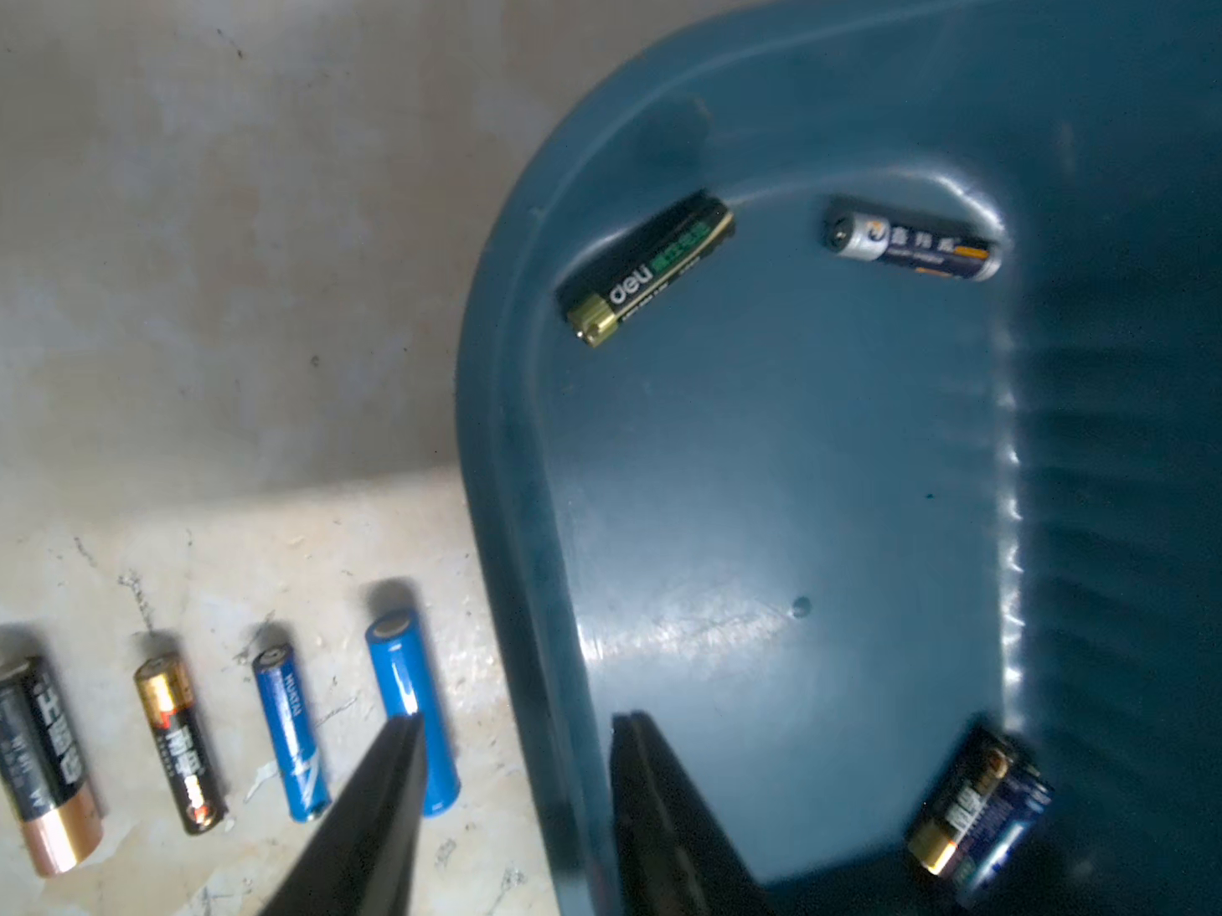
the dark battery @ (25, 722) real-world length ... 5.0 cm
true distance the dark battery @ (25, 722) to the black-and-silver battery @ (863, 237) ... 22.4 cm
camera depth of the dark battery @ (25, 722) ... 12.9 cm
